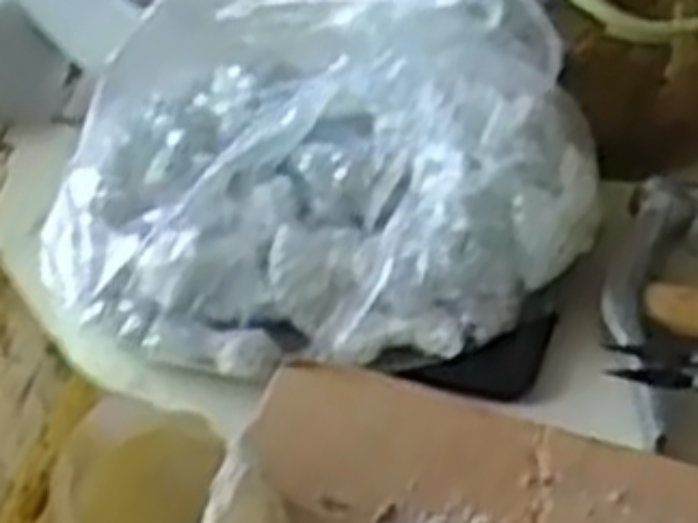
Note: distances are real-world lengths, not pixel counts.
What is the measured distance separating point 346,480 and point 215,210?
14.2cm

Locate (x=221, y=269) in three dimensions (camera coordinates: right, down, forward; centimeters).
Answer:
(-5.4, 0.3, 67.1)

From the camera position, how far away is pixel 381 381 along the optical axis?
644 millimetres

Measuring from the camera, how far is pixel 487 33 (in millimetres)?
667

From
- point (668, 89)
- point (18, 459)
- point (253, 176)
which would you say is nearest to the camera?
point (18, 459)

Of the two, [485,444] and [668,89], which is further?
[668,89]

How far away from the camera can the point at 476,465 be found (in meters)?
0.61

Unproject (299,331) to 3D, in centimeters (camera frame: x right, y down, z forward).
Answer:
(-2.1, 3.0, 67.9)

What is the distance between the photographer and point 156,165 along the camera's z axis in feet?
2.29

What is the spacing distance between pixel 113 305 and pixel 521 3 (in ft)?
0.72

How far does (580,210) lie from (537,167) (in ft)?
0.09

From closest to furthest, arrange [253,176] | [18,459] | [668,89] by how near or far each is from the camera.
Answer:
[18,459] < [253,176] < [668,89]

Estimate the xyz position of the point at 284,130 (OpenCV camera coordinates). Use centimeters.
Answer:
(-2.6, -5.3, 63.9)

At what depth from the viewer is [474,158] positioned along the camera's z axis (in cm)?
66.7

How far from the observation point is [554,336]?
68.3 centimetres

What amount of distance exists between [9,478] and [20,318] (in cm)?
5.7

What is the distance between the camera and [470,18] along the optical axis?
0.66 m

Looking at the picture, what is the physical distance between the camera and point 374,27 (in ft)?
2.26

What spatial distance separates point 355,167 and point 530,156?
0.08 meters

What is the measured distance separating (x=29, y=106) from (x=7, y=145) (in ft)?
0.30

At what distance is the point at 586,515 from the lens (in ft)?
1.94

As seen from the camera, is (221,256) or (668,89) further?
(668,89)
